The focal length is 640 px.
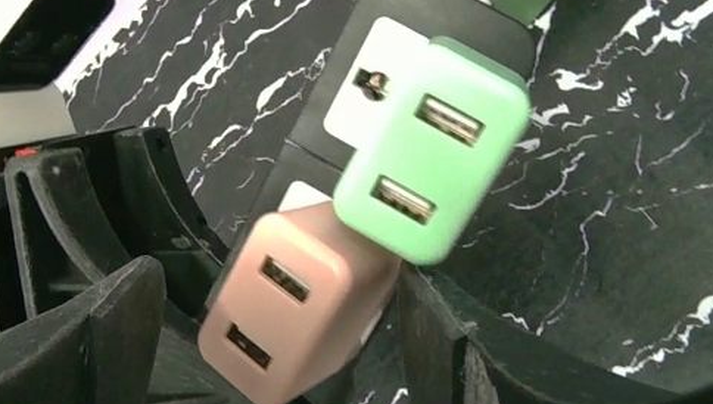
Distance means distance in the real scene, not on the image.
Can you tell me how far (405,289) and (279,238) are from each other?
1.09 inches

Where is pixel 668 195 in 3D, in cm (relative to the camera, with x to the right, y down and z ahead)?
(12.9, -0.3, 27.5)

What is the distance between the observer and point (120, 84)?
46.7 centimetres

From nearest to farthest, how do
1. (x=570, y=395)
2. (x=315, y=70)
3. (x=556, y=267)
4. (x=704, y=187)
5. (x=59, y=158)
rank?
(x=570, y=395)
(x=59, y=158)
(x=704, y=187)
(x=556, y=267)
(x=315, y=70)

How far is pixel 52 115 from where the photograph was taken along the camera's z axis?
20.7cm

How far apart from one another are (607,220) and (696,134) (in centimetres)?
4.9

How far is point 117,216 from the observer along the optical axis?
217mm

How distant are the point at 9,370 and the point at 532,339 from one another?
7.2 cm

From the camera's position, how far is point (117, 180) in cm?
21.9

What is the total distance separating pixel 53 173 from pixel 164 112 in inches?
11.04

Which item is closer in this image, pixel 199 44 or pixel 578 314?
pixel 578 314

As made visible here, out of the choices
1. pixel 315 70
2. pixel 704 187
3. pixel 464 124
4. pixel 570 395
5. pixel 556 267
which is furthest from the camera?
pixel 315 70

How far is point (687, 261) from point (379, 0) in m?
0.180

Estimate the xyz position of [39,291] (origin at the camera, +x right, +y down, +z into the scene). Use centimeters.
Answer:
(-8.7, 2.4, 16.9)

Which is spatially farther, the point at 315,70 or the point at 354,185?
the point at 315,70

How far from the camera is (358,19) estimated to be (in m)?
0.166

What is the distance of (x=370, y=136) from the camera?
0.123m

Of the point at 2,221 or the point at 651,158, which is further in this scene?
the point at 651,158

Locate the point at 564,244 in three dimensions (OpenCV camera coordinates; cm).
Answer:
(9.2, 1.9, 29.1)

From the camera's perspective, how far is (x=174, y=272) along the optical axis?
0.723 feet

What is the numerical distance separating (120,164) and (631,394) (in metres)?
0.190

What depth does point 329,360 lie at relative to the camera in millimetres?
145

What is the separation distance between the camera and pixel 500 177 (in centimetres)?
31.1
